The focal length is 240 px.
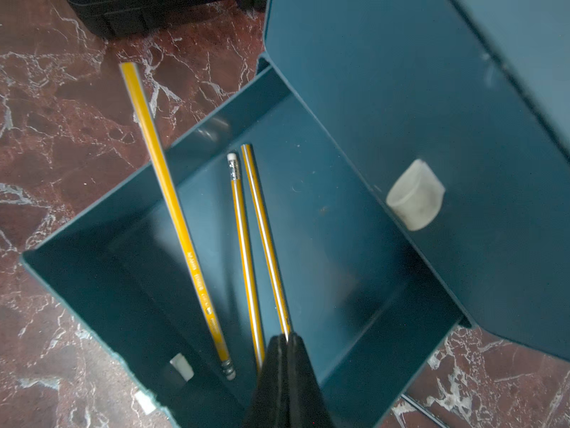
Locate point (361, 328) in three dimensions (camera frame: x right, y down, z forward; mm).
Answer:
(62, 86, 197)

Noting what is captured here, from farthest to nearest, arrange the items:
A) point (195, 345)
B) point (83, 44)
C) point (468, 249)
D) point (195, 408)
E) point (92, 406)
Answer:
point (83, 44), point (92, 406), point (195, 345), point (195, 408), point (468, 249)

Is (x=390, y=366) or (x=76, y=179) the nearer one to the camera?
(x=390, y=366)

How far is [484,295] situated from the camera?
11.2 cm

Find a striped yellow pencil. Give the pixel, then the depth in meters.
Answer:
(267, 240), 0.185 meters

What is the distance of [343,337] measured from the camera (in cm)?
19.4

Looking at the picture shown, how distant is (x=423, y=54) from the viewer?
0.230 feet

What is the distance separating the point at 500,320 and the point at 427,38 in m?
0.121

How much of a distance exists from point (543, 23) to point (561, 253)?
2.43 inches

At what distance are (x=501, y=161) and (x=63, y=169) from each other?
12.64 inches

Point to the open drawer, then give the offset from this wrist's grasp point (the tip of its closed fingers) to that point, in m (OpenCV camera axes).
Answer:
[337, 267], offset (0.042, -0.009, 0.101)

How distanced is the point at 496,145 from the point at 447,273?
0.238 feet

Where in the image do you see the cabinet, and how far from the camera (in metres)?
(503, 111), 0.064 metres

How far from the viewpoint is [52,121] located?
232 millimetres

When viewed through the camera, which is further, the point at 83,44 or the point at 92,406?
the point at 83,44

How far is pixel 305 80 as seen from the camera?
11.2 cm

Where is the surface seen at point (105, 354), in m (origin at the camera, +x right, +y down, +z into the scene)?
(-0.164, 0.119, 0.220)

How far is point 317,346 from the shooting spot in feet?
0.621

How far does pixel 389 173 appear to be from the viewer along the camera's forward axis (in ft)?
0.359

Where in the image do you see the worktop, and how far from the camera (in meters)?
(22, 148), 0.224 meters

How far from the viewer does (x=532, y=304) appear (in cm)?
9.5
